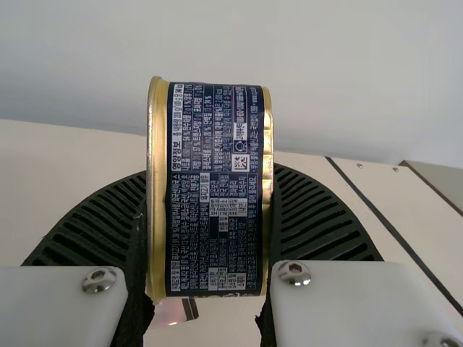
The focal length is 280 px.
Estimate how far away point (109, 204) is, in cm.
10.1
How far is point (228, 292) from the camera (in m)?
0.106
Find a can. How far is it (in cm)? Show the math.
Location: (210, 165)
Edge pixels: (210, 84), (210, 296)
Apparent span = 296 − 84 = 212 px
Actual span ≈ 8.0 cm
Depth = focal length × actual span ÷ apparent span = 280 × 8.0 ÷ 212 = 10.6 cm
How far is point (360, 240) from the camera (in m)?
0.086
